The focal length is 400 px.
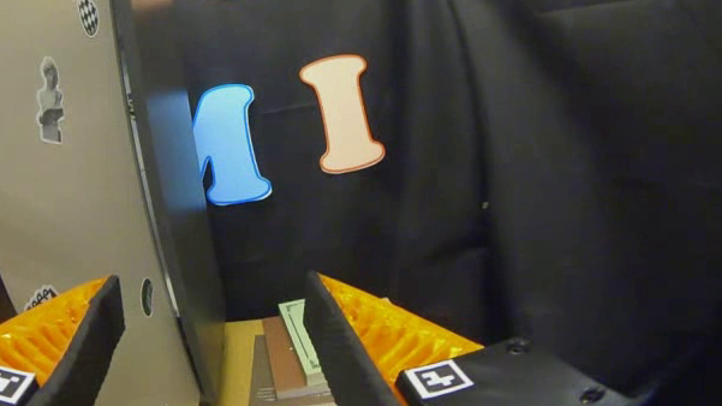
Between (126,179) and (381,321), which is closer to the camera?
(381,321)

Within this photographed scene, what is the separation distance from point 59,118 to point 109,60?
121mm

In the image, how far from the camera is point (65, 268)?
193 mm

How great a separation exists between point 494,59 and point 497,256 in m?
0.50

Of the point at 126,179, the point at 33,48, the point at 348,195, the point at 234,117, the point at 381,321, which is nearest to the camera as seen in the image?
the point at 381,321

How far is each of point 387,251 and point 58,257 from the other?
900 mm

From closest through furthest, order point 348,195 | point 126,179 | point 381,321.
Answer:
point 381,321 → point 126,179 → point 348,195

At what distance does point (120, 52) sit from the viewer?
0.29 m

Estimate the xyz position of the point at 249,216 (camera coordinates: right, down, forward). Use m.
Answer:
(-0.256, 0.039, 0.871)

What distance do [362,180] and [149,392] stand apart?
2.423 feet

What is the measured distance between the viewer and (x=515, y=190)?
0.83 m

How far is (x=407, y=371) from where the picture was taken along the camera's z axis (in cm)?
9.1

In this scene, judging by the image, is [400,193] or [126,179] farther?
[400,193]

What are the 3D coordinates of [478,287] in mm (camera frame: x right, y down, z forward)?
(337, 266, 1009)

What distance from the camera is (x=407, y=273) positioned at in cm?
106.7

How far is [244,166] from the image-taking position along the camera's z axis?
2.722 feet

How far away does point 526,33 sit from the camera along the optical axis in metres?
0.71

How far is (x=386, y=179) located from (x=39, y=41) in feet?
2.84

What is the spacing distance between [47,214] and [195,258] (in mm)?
330

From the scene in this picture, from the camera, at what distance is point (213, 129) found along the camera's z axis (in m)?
0.78

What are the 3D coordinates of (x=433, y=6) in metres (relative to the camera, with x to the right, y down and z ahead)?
(0.225, -0.531, 0.860)

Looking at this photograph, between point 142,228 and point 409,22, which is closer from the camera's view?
point 142,228

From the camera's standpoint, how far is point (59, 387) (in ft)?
0.21
